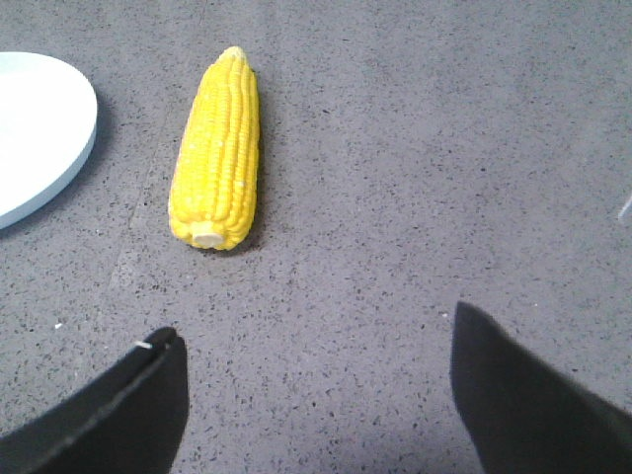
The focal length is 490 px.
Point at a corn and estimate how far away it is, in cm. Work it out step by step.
Location: (213, 185)
Edge pixels: (181, 143), (257, 151)
Size in pixels = sqrt((257 - 181)**2 + (151 - 143)**2) = 76 px
True size ~ 4.8 cm
Depth = focal length * true size / size in pixels = 490 * 4.8 / 76 = 30.9 cm
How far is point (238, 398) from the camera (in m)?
0.254
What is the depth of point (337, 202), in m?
0.330
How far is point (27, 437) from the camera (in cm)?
7.2
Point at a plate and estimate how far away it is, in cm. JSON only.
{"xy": [46, 98], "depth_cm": 38.9}
